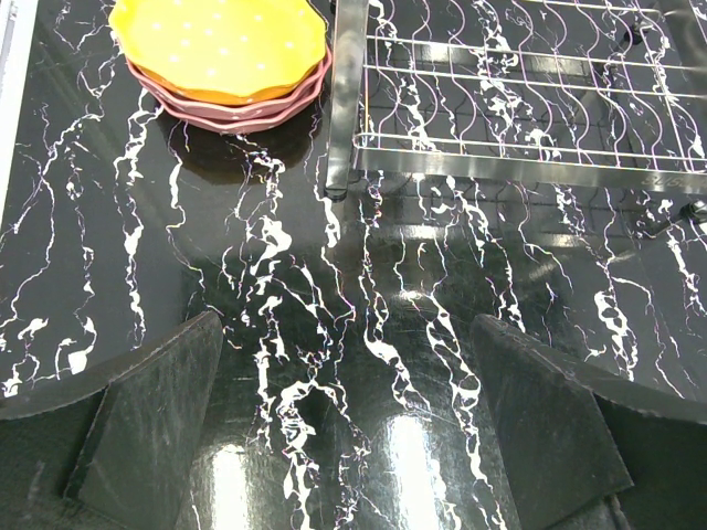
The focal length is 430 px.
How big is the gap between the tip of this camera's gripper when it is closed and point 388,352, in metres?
0.225

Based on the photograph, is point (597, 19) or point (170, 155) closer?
point (170, 155)

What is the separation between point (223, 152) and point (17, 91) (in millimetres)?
223

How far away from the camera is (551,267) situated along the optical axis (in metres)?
0.410

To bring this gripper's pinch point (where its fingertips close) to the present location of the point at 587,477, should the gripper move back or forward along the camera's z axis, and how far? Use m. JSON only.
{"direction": "back", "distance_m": 0.070}

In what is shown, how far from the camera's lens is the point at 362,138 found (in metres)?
0.439

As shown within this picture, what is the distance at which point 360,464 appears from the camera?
33.2 cm

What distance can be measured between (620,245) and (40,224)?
54.7 centimetres

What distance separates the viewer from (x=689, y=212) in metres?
0.449

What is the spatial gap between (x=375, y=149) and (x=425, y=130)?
0.450 ft

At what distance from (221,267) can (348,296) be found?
0.377 feet

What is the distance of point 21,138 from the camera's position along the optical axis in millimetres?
409

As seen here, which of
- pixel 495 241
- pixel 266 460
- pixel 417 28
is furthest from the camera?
pixel 417 28

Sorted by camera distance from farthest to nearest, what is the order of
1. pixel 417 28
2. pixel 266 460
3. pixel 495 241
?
pixel 417 28 > pixel 495 241 > pixel 266 460

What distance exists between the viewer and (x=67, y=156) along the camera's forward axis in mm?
407

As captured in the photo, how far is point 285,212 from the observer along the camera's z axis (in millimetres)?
406

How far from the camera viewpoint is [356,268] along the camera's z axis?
0.392m

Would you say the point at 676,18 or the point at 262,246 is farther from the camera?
the point at 676,18

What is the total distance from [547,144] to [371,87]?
0.661 ft

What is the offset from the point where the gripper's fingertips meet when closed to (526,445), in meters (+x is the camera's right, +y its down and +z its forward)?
(0.044, 0.024, -0.043)

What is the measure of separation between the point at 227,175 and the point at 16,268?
0.642ft

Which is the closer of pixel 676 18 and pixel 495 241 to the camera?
pixel 495 241

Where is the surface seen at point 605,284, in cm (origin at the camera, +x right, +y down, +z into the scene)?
(24.0, 1.5, 40.9)

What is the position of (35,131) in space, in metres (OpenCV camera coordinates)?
(-0.310, -0.133, 0.413)

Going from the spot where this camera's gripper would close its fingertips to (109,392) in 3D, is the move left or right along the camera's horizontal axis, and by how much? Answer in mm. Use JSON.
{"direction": "left", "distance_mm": 44}

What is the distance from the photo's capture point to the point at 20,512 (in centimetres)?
6.2

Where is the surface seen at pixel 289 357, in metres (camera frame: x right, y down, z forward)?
(-0.054, 0.073, 0.357)
